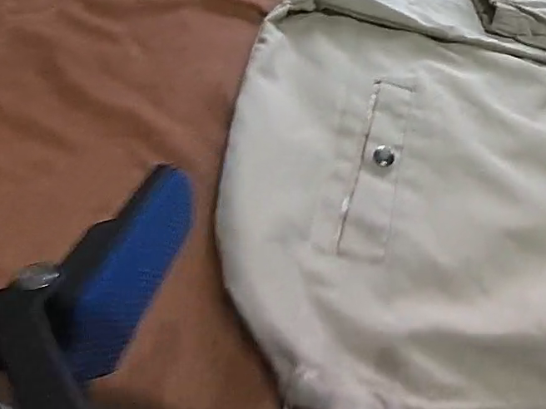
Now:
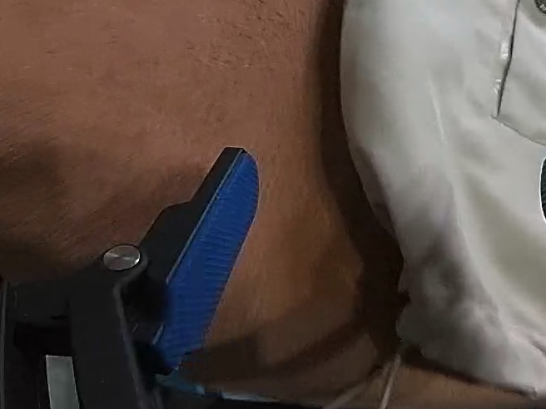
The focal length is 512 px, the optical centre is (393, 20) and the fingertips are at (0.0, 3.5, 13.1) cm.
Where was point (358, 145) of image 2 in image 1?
[231, 290]
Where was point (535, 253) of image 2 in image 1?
[373, 338]
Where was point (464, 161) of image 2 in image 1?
[311, 287]
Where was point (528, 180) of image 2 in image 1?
[368, 290]
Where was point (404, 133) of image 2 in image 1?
[254, 278]
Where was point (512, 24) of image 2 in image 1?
[353, 182]
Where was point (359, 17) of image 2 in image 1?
[224, 214]
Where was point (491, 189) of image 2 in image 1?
[332, 302]
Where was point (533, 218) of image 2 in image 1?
[371, 314]
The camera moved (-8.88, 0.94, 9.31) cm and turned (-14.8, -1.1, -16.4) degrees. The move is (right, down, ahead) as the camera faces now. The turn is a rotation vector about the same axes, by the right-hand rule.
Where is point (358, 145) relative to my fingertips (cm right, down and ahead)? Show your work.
Same point in image 1: (231, 290)
Lens distortion: too large to triangulate
Depth by eye ≈ 14.3 cm
Right of the camera = (x − centre x) × depth / focal length = (358 − 393) × 14.3 / 512 = -1.0 cm
Down from the camera = (y − centre y) × depth / focal length = (145 − 20) × 14.3 / 512 = 3.5 cm
Offset = (right, down, depth) − fingertips = (-1.0, 3.5, 14.3) − (0.0, 3.5, 13.1) = (-1.0, 0.0, 1.2) cm
Would the fingertips close on that exact spot? maybe
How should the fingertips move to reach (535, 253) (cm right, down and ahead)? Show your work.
Same point in image 1: (373, 338)
Lens distortion: too large to triangulate
Depth by eye ≈ 14.9 cm
Right of the camera ≈ 4.6 cm
Down from the camera ≈ 7.5 cm
Offset = (right, down, depth) − fingertips = (4.6, 7.5, 14.9) − (0.0, 3.5, 13.1) = (4.6, 4.0, 1.8) cm
Would the fingertips close on that exact spot? no
